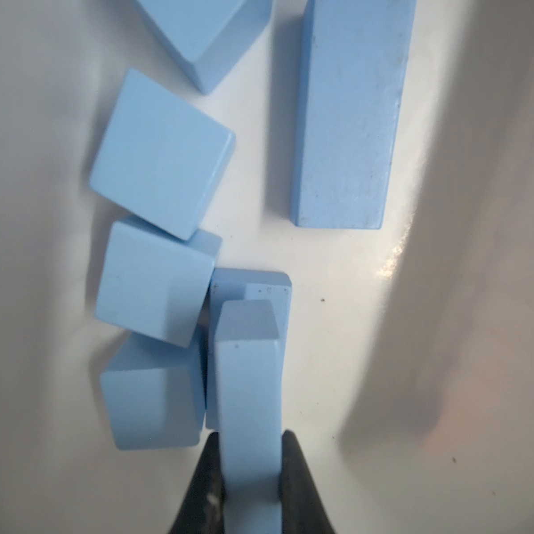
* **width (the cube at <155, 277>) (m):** 0.030
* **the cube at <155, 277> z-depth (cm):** 8.7
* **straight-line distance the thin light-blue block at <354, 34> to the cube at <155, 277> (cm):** 8.5
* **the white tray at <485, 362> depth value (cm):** 11.2
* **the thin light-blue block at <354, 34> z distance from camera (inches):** 3.3
